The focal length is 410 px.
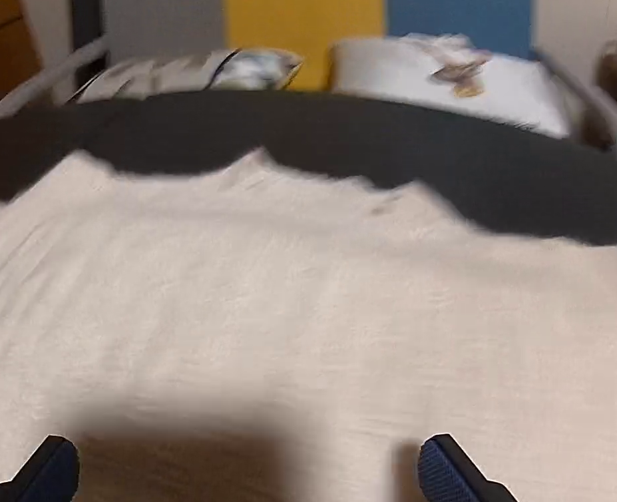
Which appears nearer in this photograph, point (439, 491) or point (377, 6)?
point (439, 491)

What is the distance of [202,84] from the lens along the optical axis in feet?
2.460

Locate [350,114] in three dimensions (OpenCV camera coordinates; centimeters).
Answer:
(4.6, -14.2, 40.9)

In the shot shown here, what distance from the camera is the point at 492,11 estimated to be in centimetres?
78.4

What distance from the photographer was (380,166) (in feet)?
1.079

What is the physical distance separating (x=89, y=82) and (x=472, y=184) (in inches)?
35.00

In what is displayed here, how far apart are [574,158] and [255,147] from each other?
338mm

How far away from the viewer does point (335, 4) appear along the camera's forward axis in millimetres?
850

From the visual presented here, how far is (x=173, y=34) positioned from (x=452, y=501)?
1.139m

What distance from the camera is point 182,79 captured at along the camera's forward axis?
0.765 meters

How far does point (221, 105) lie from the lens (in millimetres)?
441

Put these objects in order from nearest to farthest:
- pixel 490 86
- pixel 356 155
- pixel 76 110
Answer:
1. pixel 356 155
2. pixel 76 110
3. pixel 490 86

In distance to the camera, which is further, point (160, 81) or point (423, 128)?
point (160, 81)

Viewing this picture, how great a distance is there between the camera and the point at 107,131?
1.388 feet

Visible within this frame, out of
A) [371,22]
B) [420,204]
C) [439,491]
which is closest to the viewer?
[439,491]

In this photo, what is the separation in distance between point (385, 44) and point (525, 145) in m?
0.531

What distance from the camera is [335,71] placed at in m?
0.845

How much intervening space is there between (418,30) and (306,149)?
71.9cm

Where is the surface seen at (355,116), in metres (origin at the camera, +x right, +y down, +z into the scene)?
(0.050, -0.139, 0.406)

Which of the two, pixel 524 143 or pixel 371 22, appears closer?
pixel 524 143

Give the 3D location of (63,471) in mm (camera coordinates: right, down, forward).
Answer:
(-64, 57, 83)

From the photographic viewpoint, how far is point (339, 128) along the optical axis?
0.384 metres

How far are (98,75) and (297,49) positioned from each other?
1.592 feet
